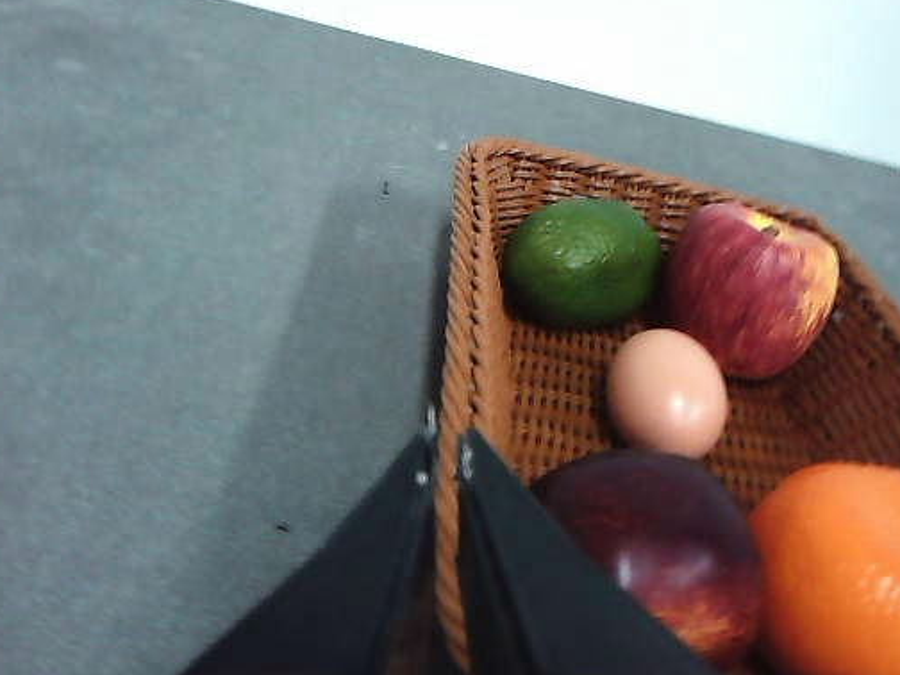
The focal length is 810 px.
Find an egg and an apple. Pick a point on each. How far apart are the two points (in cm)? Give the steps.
Egg: pixel (668, 393), depth ≈ 29.2 cm
Apple: pixel (750, 288), depth ≈ 33.7 cm
Offset in the image plane ≈ 5.8 cm
Depth offset = 33.7 - 29.2 = 4.5 cm
Distance = √(offset in the image plane² + depth offset²) = √(5.8² + 4.5²) = 7.3 cm
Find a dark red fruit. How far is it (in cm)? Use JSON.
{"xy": [654, 545], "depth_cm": 19.9}
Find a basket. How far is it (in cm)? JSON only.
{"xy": [477, 318], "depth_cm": 26.7}
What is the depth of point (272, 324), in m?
0.345
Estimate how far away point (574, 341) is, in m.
0.368
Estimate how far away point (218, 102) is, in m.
0.521
